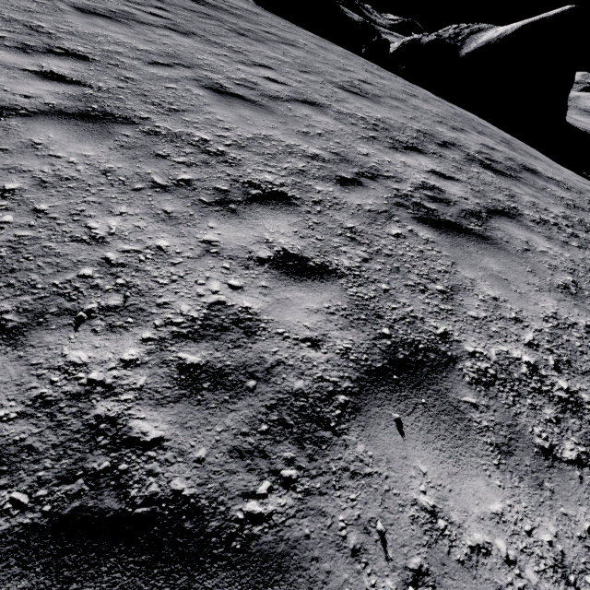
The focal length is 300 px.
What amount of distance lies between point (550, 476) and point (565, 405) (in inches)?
27.5

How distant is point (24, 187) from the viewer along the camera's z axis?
7.51ft

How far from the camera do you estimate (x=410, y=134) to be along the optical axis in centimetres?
643

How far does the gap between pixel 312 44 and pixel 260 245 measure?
40.7 feet

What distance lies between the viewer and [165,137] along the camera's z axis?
3404mm

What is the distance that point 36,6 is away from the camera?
5.45 metres

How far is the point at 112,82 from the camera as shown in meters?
4.07

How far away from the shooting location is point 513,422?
1.99 metres

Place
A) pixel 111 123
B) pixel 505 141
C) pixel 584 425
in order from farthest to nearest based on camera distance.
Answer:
pixel 505 141 > pixel 111 123 > pixel 584 425

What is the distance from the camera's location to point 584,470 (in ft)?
6.19

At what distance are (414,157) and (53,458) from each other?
6205 millimetres

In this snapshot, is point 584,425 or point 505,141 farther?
point 505,141

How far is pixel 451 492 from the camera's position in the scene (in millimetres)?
1581

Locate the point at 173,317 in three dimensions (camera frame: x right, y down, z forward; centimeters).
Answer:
(-76, 14, 186)

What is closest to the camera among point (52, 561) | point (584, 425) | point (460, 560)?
point (52, 561)

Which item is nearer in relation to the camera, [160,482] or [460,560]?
[160,482]

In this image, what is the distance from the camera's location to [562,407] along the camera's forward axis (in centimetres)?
221

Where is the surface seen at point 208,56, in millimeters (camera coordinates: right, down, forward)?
(-1825, -5046, 6246)

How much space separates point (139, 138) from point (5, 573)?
3.55 m

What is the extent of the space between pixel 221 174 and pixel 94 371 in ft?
7.81

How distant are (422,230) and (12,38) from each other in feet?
20.6

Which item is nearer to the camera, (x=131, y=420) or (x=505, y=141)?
(x=131, y=420)

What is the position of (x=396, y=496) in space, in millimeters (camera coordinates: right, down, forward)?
(518, 1024, 1500)
